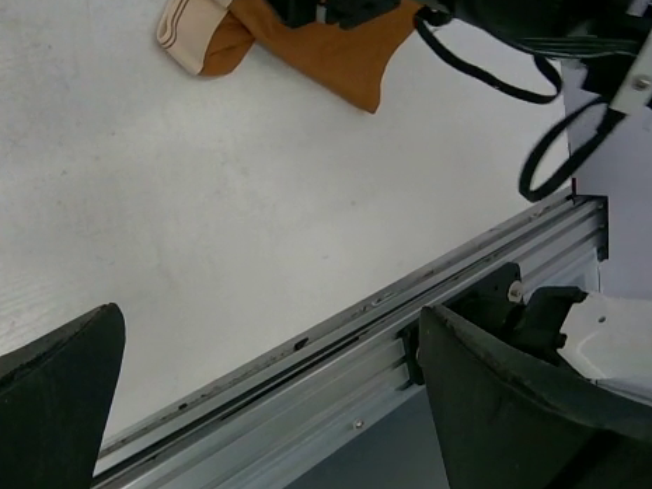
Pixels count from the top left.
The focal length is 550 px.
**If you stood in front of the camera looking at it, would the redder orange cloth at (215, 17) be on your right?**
yes

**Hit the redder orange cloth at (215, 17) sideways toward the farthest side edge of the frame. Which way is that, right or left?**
right

